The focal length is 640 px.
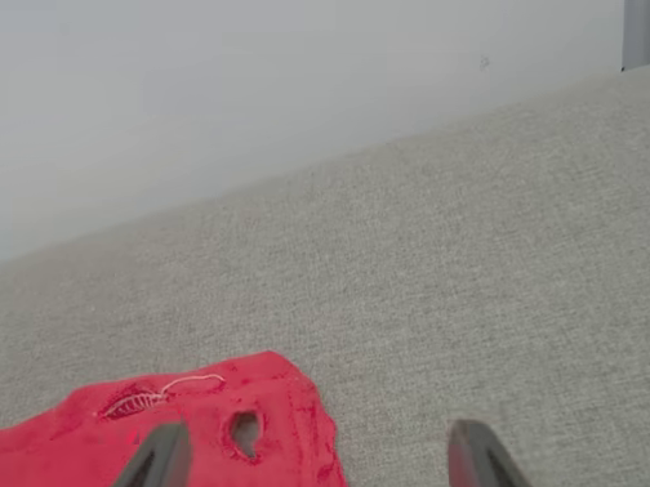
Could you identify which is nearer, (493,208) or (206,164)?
(493,208)

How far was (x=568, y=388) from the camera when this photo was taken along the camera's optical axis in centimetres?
20.1

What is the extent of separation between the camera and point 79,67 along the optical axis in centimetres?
49.0

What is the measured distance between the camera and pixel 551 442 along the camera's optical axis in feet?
0.614

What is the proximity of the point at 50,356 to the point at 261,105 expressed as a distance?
29.8cm

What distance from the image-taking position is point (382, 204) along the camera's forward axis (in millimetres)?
311

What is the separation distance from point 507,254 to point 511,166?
65 mm

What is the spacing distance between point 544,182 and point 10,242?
46.5 centimetres

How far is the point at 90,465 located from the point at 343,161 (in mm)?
209

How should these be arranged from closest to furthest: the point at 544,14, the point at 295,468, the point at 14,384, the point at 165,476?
the point at 165,476, the point at 295,468, the point at 14,384, the point at 544,14

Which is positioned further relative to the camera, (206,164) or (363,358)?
(206,164)

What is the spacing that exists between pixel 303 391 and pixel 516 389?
0.071 metres

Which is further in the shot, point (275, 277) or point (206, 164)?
point (206, 164)

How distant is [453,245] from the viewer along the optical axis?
0.271m

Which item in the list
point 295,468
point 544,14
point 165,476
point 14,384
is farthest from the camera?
point 544,14

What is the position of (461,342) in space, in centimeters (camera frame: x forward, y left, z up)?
(22.8, -4.9, -3.5)

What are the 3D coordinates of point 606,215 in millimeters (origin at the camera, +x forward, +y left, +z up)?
(261, -113, 11)

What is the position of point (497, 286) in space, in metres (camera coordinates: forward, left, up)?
(0.245, -0.066, -0.017)

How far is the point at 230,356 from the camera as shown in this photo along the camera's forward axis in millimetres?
252

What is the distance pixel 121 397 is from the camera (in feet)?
0.763

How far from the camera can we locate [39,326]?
12.23 inches

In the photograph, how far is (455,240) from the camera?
0.897 ft

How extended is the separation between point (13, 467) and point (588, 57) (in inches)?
19.99
